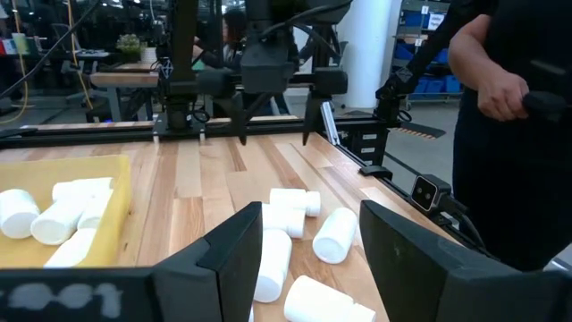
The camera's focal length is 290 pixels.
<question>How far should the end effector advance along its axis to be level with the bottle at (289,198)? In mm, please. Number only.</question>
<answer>268</answer>
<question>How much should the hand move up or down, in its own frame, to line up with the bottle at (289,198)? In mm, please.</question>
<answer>down by 128</answer>
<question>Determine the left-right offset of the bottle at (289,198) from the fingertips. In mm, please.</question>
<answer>left by 10</answer>
